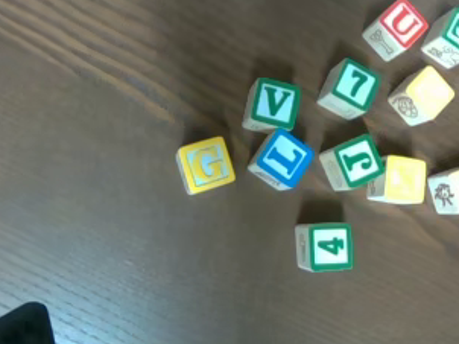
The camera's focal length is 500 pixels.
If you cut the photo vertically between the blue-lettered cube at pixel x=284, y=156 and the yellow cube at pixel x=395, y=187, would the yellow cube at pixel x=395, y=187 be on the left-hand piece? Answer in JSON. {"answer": "no"}
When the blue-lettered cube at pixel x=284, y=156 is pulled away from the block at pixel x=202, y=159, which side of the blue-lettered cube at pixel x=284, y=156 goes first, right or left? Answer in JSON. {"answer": "right"}
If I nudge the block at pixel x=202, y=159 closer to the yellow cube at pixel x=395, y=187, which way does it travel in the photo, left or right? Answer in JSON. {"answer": "right"}
